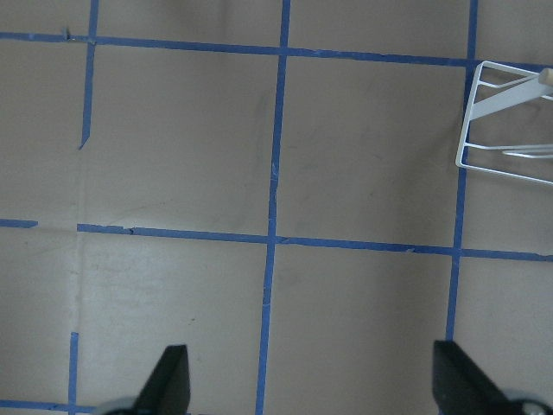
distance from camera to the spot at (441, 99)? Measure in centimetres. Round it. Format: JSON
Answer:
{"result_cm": 51}
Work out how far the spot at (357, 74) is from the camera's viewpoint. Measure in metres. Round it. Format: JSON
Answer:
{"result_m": 0.51}
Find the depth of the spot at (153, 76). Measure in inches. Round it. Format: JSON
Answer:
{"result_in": 20}
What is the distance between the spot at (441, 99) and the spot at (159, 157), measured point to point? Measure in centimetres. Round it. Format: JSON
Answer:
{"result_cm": 37}
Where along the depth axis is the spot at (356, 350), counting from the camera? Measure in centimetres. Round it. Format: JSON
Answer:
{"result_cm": 52}
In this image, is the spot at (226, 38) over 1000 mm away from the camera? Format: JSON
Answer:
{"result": false}
